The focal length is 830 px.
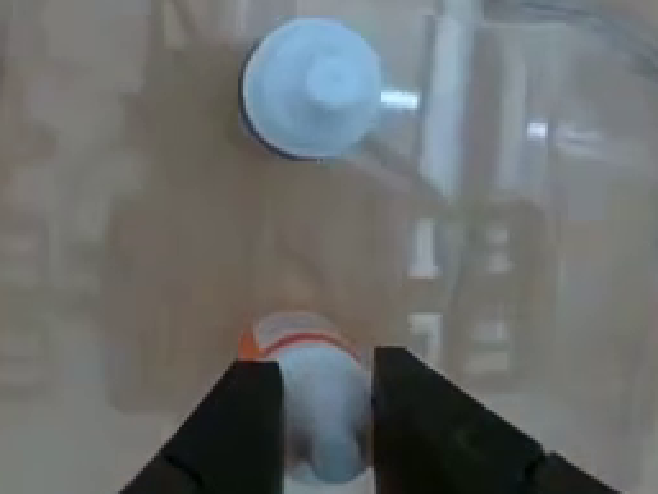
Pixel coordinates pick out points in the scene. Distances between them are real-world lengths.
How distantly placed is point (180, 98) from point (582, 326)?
0.078m

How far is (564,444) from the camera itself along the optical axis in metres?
0.147

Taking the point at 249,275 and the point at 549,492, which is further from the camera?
the point at 249,275

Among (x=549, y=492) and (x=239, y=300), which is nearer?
(x=549, y=492)

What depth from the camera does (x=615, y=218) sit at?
5.67 inches

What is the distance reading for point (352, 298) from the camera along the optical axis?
139 millimetres

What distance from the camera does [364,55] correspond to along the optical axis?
116mm

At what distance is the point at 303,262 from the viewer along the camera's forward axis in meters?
0.138

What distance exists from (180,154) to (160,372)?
0.120 ft

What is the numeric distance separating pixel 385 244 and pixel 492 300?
0.021m

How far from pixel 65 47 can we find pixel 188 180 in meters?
0.029

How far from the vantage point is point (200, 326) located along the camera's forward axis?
137 mm

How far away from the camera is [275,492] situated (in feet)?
0.232

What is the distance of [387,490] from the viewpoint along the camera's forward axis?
0.301 ft

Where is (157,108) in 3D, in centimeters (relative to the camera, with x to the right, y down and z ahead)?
(-2.8, -2.2, 13.1)

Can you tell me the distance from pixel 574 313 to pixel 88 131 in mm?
87

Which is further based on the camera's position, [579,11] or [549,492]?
[579,11]

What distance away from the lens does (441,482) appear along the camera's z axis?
0.074m

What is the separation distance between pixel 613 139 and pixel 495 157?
20 mm

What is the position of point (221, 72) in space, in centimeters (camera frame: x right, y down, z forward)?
(-1.8, -2.8, 13.2)

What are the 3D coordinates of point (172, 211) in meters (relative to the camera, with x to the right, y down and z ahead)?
(-0.026, -0.006, 0.134)
